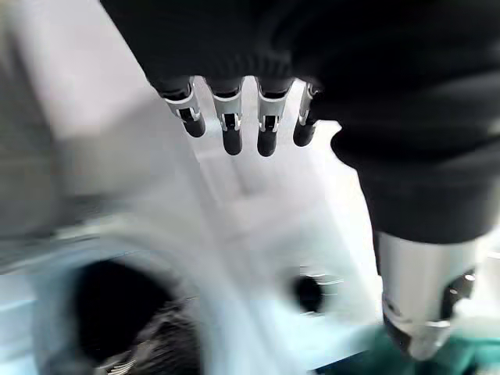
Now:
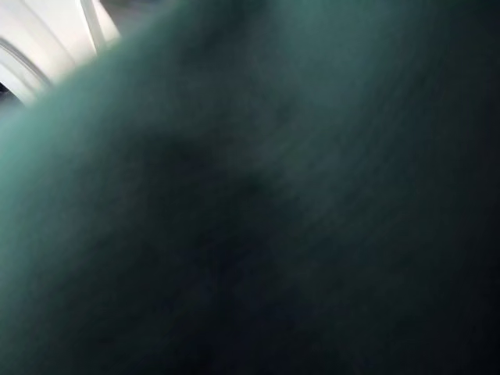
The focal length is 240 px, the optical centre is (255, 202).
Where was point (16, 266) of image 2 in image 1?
out of view
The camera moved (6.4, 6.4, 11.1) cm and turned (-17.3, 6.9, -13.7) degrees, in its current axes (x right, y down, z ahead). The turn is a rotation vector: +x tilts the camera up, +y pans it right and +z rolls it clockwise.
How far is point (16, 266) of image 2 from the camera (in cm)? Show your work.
In image 1: out of view, so can't triangulate
Depth: about 4.3 cm
